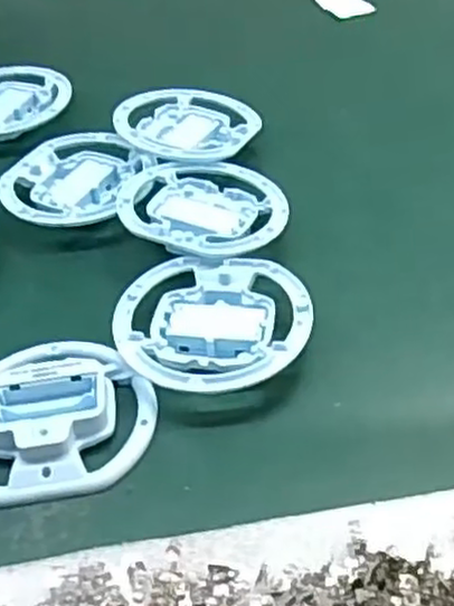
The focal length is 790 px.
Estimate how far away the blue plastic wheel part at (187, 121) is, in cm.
57.5
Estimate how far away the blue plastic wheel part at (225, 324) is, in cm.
42.9
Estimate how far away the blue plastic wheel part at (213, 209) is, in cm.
49.8
